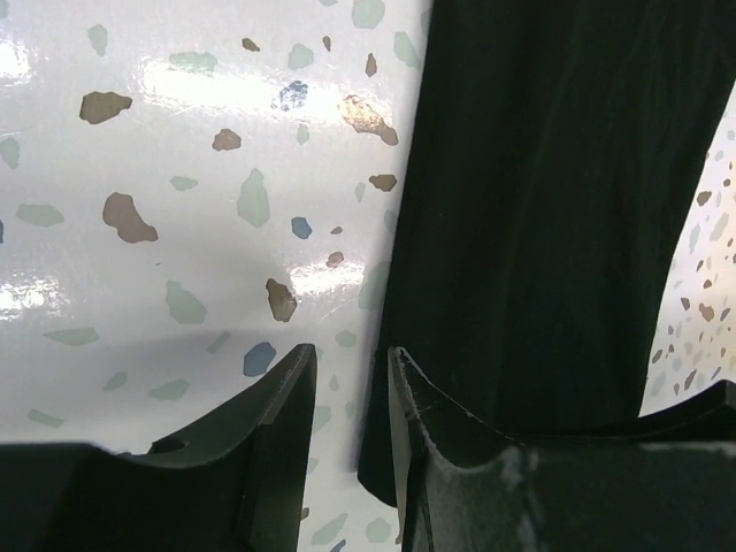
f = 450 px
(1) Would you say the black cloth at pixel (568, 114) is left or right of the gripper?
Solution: Right!
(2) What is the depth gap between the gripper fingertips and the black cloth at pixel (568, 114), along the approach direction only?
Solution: 13.5 centimetres.
